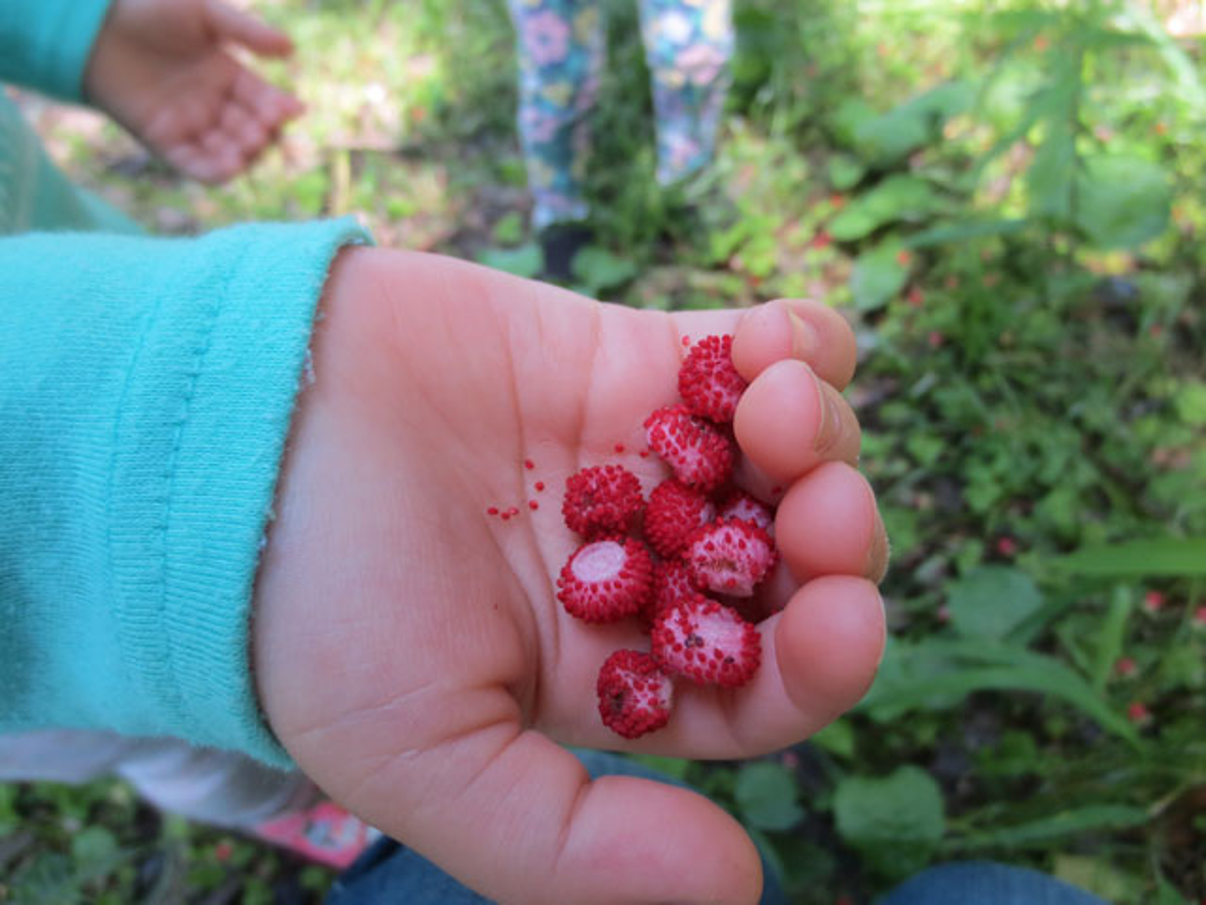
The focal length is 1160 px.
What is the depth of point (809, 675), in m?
0.115
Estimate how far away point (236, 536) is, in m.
0.115
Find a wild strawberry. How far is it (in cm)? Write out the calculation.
Pixel: (707, 643)
Endpoints: (654, 626), (760, 660)
Size in the image = √((760 - 654)² + (660 - 626)²) = 111 px
Actual size ≈ 1.2 cm
Distance from the camera = focal length · actual size / size in the image = 1160 · 1.2 / 111 = 12.5 cm
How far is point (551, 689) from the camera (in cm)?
13.4
